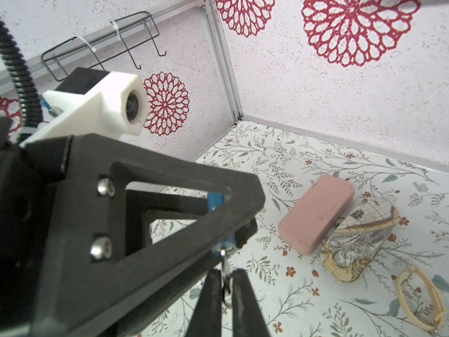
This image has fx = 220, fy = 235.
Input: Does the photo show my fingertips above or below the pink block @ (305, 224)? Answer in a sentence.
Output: The fingertips appear below the pink block @ (305, 224) in the photo.
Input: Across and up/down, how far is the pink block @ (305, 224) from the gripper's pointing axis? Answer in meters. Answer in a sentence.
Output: The sideways and vertical offset from the gripper's axis to the pink block @ (305, 224) is 0.144 meters to the right and 0.195 meters down.
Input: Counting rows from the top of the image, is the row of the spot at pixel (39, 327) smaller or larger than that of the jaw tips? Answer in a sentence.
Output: The row number is larger for the spot at pixel (39, 327).
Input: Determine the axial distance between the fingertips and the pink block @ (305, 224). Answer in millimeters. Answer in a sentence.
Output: Along where the gripper points, the separation between its tips and the pink block @ (305, 224) is 240 millimeters.
